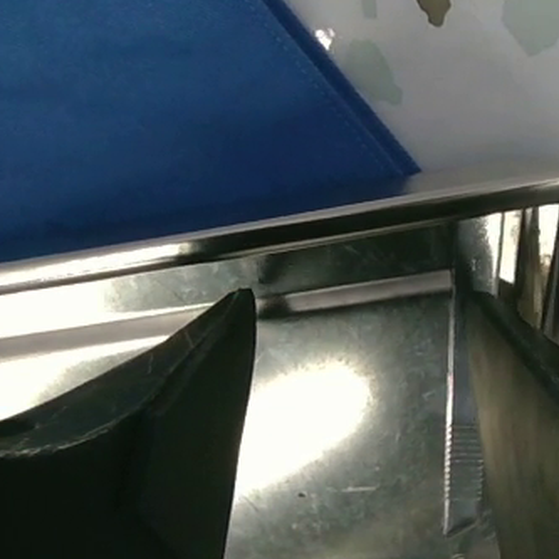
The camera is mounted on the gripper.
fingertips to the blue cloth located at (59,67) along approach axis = 0.04 m
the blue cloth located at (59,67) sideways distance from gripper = Left by 0.07 m
